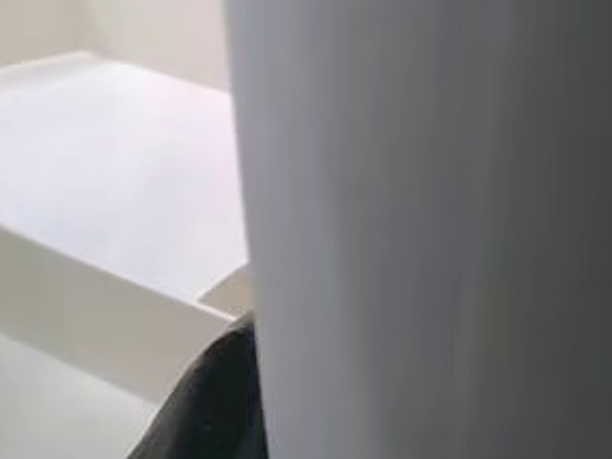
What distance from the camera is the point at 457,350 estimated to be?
5.7cm

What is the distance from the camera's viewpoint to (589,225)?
5.0 centimetres

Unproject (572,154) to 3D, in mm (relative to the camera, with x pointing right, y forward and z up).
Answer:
(15, 48, 4)

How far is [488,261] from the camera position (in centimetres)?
5.3

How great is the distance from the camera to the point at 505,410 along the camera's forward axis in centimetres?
5.7

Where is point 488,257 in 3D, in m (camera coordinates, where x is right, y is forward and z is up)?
(0.011, 0.053, -0.002)

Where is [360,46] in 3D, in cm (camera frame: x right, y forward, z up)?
(0.3, 5.3, 1.1)

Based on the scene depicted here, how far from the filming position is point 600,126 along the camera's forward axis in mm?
47

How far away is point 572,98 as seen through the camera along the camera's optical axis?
4.7 cm

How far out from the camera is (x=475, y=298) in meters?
0.055

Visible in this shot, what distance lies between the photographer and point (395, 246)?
0.056m

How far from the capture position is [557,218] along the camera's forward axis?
0.050 m
